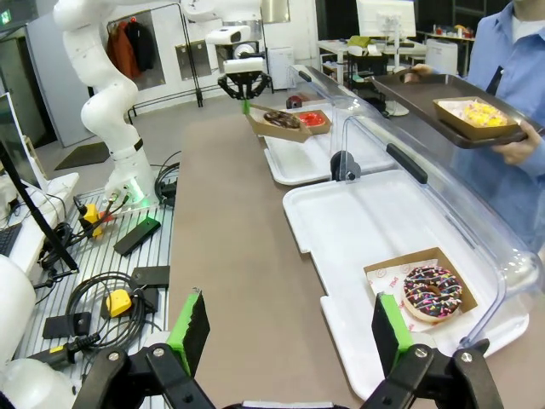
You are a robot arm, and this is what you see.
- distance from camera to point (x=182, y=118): 377.8 cm.
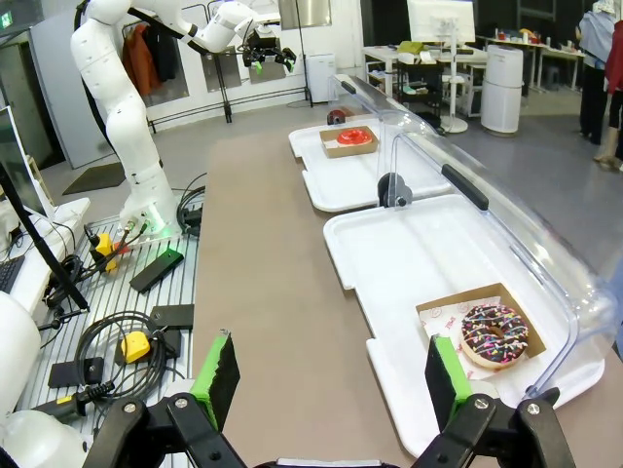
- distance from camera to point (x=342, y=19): 379.3 cm.
